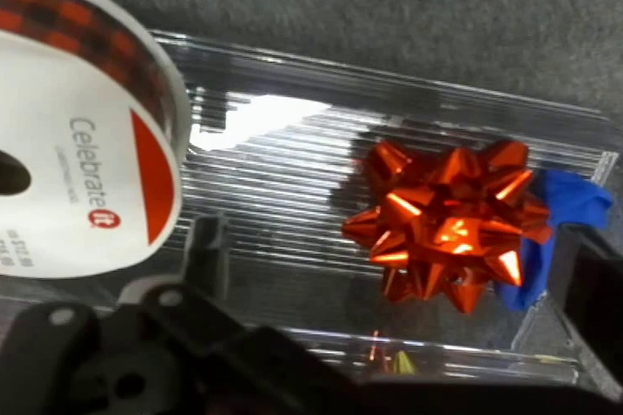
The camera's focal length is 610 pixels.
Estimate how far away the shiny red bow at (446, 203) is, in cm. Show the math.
Actual size ≈ 5.0 cm
Endpoints: (446, 151), (447, 299)
Size in the image = sqrt((447 - 446)^2 + (299 - 151)^2) = 148 px
Distance = focal length * actual size / size in the image = 610 * 5.0 / 148 = 20.6 cm
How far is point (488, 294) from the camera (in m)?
0.24
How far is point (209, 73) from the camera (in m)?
0.19
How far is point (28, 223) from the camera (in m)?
0.17
